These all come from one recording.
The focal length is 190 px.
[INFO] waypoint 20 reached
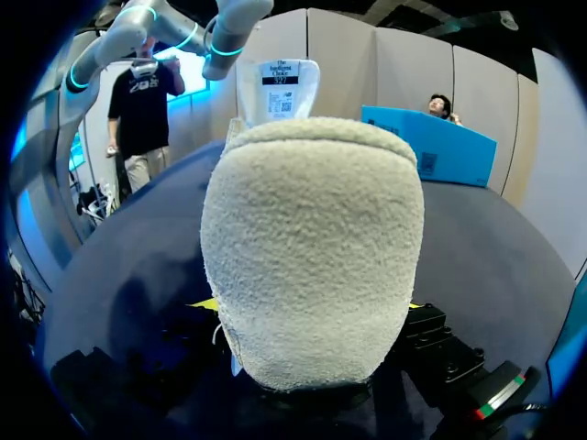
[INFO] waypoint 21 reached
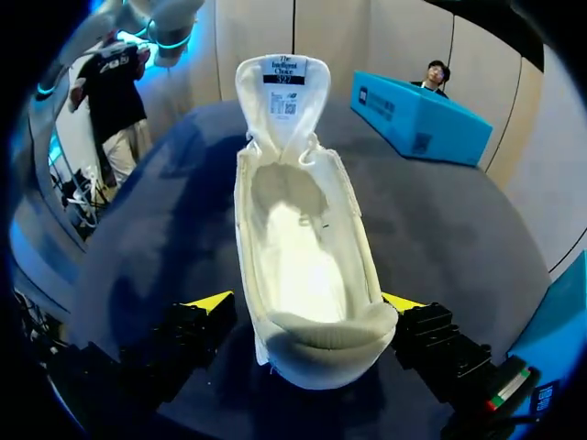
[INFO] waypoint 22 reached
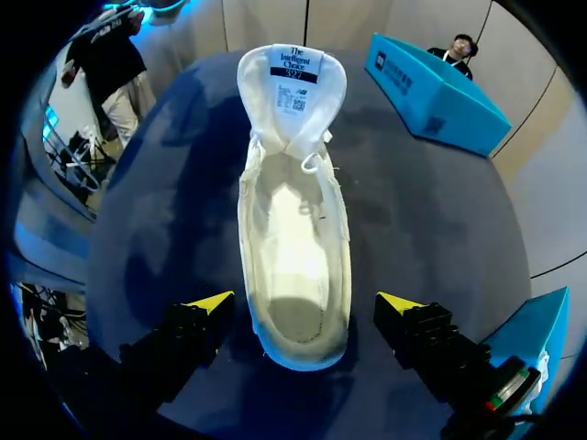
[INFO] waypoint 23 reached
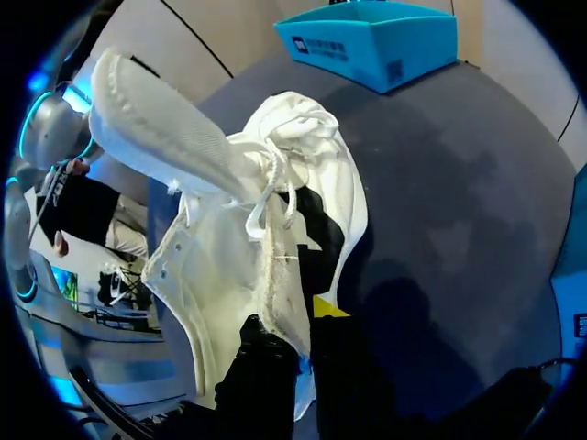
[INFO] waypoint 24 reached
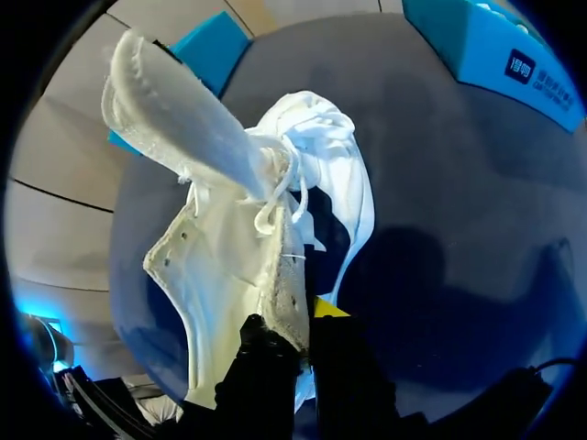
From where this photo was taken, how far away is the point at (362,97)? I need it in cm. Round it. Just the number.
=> 19
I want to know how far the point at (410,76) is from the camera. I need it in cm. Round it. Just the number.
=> 17
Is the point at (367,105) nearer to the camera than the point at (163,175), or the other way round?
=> point at (367,105)
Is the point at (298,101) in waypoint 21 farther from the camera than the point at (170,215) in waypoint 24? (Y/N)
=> N.
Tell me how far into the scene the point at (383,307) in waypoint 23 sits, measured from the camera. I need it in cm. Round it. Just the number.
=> 18
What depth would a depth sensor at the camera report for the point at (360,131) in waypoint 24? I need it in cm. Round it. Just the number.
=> 18
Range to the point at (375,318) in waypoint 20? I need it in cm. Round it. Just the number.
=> 6
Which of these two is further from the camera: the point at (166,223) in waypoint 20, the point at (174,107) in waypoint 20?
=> point at (174,107) in waypoint 20
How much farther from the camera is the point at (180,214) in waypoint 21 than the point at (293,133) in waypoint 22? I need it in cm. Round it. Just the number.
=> 8
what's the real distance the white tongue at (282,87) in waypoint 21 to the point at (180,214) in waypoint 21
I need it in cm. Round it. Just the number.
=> 21
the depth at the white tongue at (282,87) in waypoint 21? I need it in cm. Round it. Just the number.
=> 13
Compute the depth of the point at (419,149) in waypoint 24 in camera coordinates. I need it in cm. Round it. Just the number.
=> 16
